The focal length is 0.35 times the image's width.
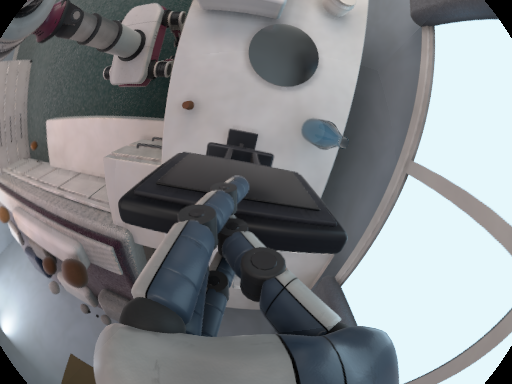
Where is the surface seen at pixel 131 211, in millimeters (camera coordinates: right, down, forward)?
(-118, 19, 142)

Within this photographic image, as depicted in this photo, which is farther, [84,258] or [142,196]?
[84,258]

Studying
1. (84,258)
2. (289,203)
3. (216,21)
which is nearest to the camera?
(289,203)

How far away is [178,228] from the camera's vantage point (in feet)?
0.21

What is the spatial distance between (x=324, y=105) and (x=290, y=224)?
61.4 centimetres

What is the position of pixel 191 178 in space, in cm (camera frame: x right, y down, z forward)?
(-7.2, -1.5, 19.2)

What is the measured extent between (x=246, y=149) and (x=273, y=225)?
0.38 meters

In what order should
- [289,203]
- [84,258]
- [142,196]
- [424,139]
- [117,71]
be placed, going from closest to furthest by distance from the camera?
[142,196] < [289,203] < [424,139] < [117,71] < [84,258]

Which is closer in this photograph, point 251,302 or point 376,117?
point 376,117

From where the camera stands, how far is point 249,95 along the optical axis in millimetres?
582

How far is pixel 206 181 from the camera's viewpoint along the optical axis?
7.61 inches

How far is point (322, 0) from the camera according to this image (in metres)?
0.38

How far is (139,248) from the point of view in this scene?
1058 mm

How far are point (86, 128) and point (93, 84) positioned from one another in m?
0.51

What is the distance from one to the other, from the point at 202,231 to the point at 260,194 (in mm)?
130

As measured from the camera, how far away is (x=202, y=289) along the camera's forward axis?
0.227 ft

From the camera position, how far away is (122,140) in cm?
110.2

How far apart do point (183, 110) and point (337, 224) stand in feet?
2.09

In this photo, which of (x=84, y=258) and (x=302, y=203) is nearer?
(x=302, y=203)

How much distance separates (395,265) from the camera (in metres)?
0.55

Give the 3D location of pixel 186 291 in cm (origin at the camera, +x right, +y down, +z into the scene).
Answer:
(-2.0, 2.8, 4.3)

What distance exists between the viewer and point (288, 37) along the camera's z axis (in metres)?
0.47

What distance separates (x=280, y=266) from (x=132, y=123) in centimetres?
146.0
